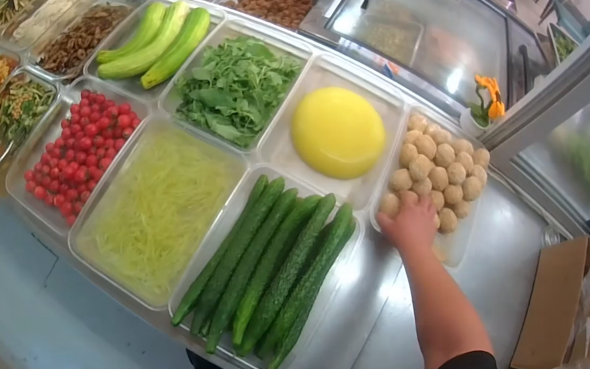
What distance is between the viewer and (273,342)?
0.543m

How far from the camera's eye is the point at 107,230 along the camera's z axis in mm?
573

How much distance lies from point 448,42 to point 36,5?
161.7 centimetres

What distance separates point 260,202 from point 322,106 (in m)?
0.310

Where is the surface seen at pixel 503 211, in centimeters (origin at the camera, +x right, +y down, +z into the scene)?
(60.7, 7.2, 80.5)

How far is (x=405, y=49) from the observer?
1.044m

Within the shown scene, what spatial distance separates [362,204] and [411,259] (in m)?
0.206

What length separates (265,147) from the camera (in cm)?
69.8

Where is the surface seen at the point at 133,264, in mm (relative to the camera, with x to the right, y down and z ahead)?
(-307, 155, 564)

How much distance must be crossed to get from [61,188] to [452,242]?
2.971ft

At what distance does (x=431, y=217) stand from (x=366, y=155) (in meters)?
0.207

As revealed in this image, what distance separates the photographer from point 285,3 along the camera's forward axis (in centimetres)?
94.6

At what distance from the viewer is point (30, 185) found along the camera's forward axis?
0.587 metres

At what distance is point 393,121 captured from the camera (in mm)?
764

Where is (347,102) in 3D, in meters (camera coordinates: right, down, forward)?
(0.135, -0.202, 0.795)

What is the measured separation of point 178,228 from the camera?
59.9 cm

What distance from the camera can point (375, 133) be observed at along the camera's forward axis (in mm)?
764

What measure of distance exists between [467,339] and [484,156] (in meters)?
0.521
